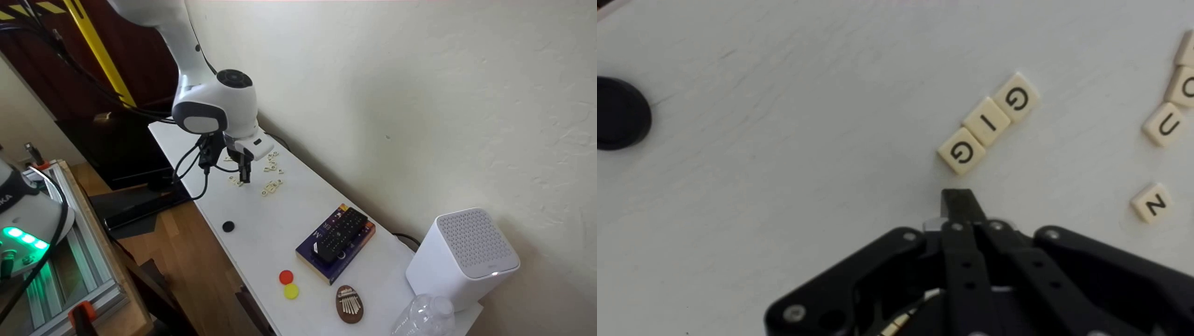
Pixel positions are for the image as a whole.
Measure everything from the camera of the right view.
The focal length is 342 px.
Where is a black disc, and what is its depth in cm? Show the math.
Position in the image: (620, 113)
Endpoints: (624, 81), (624, 147)
Apparent span = 147 - 81 = 66 px
Actual span ≈ 2.8 cm
Distance = focal length × actual span / apparent span = 342 × 2.8 / 66 = 14.5 cm
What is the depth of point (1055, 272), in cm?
9.5
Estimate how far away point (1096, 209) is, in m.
0.197
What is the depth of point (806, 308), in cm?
8.7
